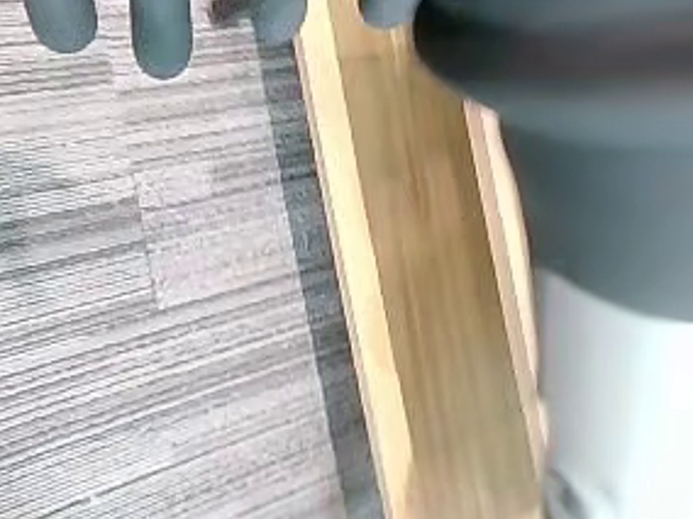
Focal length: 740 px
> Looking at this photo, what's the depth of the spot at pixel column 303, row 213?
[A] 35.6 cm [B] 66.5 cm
B
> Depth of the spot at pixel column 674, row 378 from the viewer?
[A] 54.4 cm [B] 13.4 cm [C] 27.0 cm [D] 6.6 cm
D
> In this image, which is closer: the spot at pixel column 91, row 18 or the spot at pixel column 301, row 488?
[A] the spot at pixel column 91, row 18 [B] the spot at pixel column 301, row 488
A
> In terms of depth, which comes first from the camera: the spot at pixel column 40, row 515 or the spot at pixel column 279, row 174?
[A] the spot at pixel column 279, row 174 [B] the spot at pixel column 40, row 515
B
